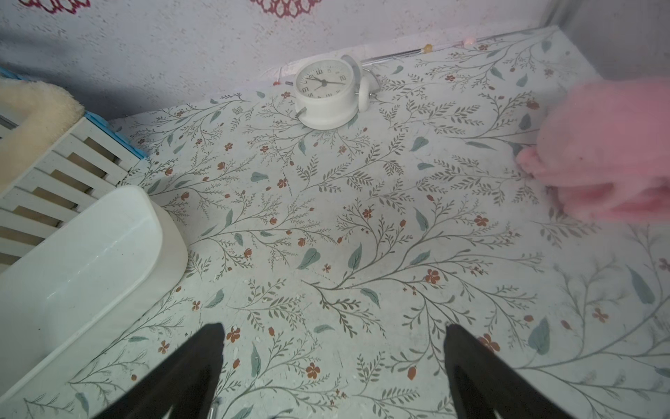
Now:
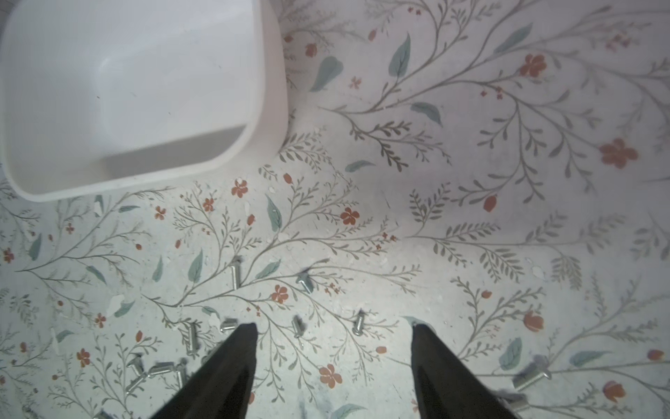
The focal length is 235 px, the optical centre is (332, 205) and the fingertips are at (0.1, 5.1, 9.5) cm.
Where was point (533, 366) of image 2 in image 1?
out of view
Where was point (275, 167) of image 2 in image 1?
[263, 320]
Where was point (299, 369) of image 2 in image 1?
out of view
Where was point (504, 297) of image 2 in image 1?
out of view
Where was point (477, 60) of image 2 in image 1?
[400, 267]
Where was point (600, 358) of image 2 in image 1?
out of view
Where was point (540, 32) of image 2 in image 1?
[434, 257]
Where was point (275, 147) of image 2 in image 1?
[265, 305]
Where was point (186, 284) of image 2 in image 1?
out of view
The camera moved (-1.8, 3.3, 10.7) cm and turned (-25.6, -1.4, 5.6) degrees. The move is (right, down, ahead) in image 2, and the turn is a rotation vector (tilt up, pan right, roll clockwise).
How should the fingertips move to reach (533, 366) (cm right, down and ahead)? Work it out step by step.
Match in image 1: out of view, so can't triangulate
Depth ≈ 16.0 cm
Right of the camera ≈ 13.8 cm
Down from the camera ≈ 10.3 cm
From the fingertips = (right, down, depth) − fingertips = (13.8, 10.3, 16.0) − (0.1, 5.1, 9.5) = (13.7, 5.2, 6.5) cm
Would the fingertips close on that exact spot? no
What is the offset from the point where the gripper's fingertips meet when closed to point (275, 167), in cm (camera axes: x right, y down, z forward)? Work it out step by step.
Match in image 1: (263, 320)
Lens distortion: small, but non-square pixels can throw off triangulation
Depth ≈ 20.9 cm
Right of the camera ≈ -5.1 cm
Down from the camera ≈ -3.1 cm
From the fingertips = (right, down, depth) − fingertips = (-5.1, -3.1, 20.9) − (0.1, 5.1, 9.5) = (-5.2, -8.2, 11.4) cm
Would the fingertips close on that exact spot? no
